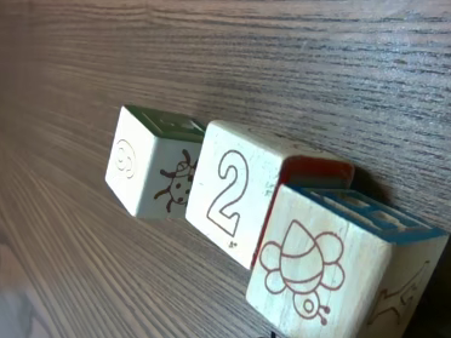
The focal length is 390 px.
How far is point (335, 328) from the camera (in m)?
0.08
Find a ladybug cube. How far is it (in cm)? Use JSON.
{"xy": [349, 253], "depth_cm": 7.4}
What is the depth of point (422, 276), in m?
0.09
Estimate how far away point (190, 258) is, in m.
0.16
